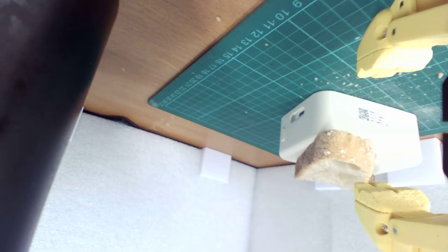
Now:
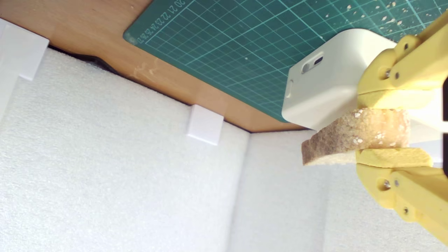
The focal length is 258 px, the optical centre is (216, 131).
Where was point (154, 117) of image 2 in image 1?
[171, 162]
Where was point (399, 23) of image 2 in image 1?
[356, 85]
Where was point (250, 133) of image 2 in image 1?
[256, 169]
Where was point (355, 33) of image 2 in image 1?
[325, 93]
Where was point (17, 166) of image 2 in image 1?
[60, 214]
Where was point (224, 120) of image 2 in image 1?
[232, 159]
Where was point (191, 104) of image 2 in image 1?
[202, 147]
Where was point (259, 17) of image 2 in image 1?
[252, 86]
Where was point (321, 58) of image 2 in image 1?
[303, 111]
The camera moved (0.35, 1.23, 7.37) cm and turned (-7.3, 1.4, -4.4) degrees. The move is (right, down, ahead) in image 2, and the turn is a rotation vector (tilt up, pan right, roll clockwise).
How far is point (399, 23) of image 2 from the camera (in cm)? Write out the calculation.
In image 1: (356, 85)
Lens distortion: small
Without the rotation = (356, 85) rotated by (7.3, -1.4, 4.4) degrees = (356, 62)
Shift in x = 356 − 399 = -43 px
Pixels from centre = 356 − 216 = 140 px
Depth = (focal length × move right − pixels from centre × move ahead) / shift = (258 × 0.35 − 140 × 7.37) / (-43) = (90.3 − 1031.8) / (-43) = -941.5 / (-43) = 21.9 cm
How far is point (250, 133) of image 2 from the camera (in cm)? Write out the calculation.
In image 1: (256, 169)
Lens distortion: small
Without the rotation = (256, 169) rotated by (7.3, -1.4, 4.4) degrees = (247, 138)
Shift in y = 138 − 133 = 5 px, too small to triangulate
Depth ≈ 64.4 cm
